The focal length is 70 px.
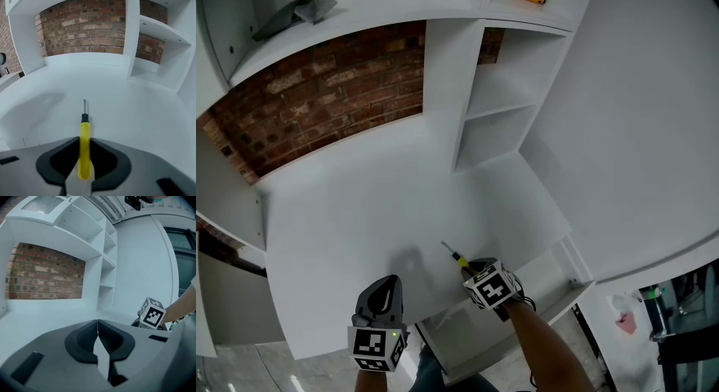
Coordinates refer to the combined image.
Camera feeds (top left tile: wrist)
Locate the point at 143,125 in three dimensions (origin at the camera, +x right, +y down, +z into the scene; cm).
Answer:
(10.2, 5.9, 13.9)

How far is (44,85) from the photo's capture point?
244mm

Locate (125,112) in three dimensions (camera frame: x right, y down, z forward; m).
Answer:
(0.067, 0.033, 0.165)

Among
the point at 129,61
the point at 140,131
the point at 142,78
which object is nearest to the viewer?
the point at 140,131

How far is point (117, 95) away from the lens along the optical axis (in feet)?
0.698

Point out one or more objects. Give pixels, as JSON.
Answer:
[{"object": "screwdriver", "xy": [85, 131]}]

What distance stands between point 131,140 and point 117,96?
0.128 meters

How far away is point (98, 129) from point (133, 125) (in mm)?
76

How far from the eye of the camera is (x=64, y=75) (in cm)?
31.7

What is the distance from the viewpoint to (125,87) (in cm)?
24.9

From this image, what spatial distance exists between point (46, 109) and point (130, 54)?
14.33 inches

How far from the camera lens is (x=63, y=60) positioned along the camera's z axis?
1.664 feet

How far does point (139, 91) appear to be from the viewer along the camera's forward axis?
24.0 centimetres

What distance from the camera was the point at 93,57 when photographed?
469 millimetres

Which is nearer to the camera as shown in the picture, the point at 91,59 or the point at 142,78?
the point at 142,78

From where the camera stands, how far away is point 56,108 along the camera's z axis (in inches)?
6.08

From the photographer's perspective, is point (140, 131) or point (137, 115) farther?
point (137, 115)

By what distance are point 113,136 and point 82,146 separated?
58mm
